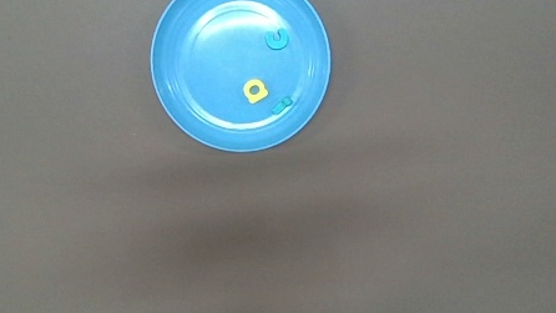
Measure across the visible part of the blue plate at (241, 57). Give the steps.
Actual size ~ 19.7 cm
Edges: (151, 61), (329, 61)
Size in the image = 329 - 151 = 178 px
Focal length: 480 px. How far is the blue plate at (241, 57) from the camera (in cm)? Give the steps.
Distance = focal length * actual size / size in the image = 480 * 19.7 / 178 = 53.1 cm
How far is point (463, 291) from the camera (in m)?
0.620
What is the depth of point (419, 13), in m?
0.545
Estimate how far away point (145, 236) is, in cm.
59.7
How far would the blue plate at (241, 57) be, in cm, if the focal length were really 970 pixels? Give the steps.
Distance = focal length * actual size / size in the image = 970 * 19.7 / 178 = 107.4 cm
